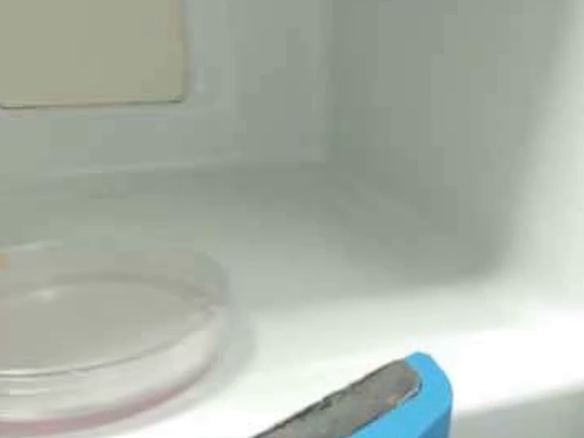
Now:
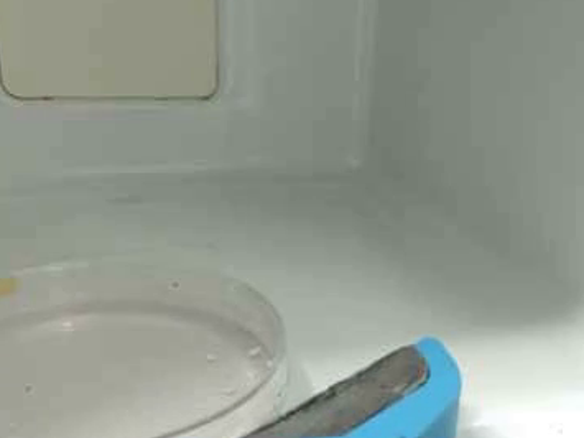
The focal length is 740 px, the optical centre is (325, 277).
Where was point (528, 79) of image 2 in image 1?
[450, 72]
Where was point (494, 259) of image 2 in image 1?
[430, 231]
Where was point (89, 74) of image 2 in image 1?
[69, 83]
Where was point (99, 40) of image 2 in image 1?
[76, 52]
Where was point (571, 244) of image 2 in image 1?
[489, 212]
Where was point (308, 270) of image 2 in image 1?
[266, 246]
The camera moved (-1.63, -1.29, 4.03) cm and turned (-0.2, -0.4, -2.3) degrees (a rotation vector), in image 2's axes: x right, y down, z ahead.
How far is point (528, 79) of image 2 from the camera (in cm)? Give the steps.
Same point in image 1: (450, 72)
Lens distortion: small
Without the rotation = (450, 72) rotated by (0.2, 0.4, 2.3) degrees = (464, 74)
Shift in x = 464 − 528 = -64 px
Pixels from centre = 464 − 325 = 139 px
Depth = (focal length × move right − pixels from centre × move ahead) ÷ shift = (740 × (-1.63) − 139 × 4.03) ÷ (-64) = (-1206.2 − 560.17) ÷ (-64) = -1766.37 ÷ (-64) = 27.6 cm
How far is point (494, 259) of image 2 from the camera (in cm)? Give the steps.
Same point in image 1: (430, 231)
Lens distortion: small
Without the rotation = (430, 231) rotated by (0.2, 0.4, 2.3) degrees = (437, 233)
Shift in x = 437 − 494 = -57 px
Pixels from centre = 437 − 325 = 112 px
Depth = (focal length × move right − pixels from centre × move ahead) ÷ shift = (740 × (-1.63) − 112 × 4.03) ÷ (-57) = (-1206.2 − 451.36) ÷ (-57) = -1657.56 ÷ (-57) = 29.1 cm
